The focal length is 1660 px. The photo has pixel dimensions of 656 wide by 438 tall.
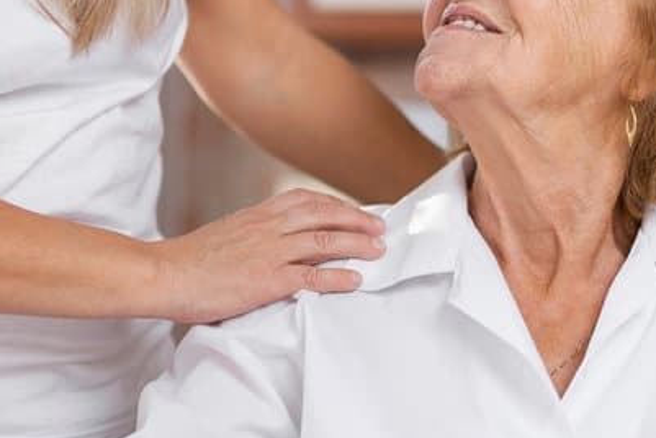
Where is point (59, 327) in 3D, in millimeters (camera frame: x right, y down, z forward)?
(-230, 94, 1433)

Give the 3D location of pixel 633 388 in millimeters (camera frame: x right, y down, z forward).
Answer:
(253, 140, 1362)

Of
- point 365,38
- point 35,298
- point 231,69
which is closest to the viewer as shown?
point 35,298

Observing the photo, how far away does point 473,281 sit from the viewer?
4.59 feet

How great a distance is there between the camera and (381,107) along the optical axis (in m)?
1.73

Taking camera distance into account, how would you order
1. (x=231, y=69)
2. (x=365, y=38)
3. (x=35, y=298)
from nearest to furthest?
(x=35, y=298) < (x=231, y=69) < (x=365, y=38)

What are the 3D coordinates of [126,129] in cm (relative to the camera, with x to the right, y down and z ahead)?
(-18, -8, 148)

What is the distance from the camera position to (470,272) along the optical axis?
1.41 meters

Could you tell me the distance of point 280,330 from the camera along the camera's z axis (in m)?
1.39

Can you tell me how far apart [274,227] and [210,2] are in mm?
395

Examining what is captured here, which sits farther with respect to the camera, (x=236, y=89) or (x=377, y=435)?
(x=236, y=89)

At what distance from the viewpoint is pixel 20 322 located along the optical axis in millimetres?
1412

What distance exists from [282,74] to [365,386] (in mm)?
449

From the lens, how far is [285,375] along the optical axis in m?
1.40

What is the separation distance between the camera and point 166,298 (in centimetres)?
132

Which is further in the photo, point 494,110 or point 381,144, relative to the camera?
point 381,144

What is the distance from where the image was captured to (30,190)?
140 centimetres

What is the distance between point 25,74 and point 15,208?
166 millimetres

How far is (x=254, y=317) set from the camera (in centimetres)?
140

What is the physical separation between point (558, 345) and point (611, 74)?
25 cm

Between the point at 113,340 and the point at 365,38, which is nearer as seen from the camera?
the point at 113,340

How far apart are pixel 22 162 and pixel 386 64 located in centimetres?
250

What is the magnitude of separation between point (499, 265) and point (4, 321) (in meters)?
0.44
